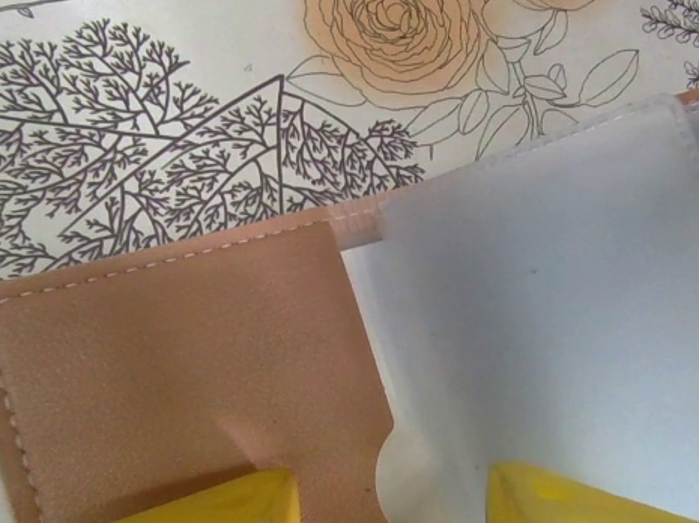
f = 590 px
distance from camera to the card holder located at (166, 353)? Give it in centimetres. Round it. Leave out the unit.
10
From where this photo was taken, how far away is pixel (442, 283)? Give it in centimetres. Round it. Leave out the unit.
11
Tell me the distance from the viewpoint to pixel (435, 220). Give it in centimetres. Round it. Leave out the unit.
11
